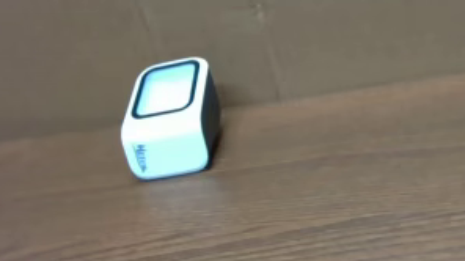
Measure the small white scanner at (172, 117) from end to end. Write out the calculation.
Actual size: about 10.6 cm
Opposite edges: (121, 127), (218, 110)
Size in pixels = sqrt((218 - 121)^2 + (127 - 110)^2) = 98 px
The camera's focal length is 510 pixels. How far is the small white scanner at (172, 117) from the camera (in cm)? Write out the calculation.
Distance from the camera = focal length * actual size / size in pixels = 510 * 10.6 / 98 = 55.2 cm
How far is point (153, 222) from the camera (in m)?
0.471
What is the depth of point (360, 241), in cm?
38.2
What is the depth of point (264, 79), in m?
0.655
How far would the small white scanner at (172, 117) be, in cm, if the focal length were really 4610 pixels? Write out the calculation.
Distance from the camera = focal length * actual size / size in pixels = 4610 * 10.6 / 98 = 498.6 cm
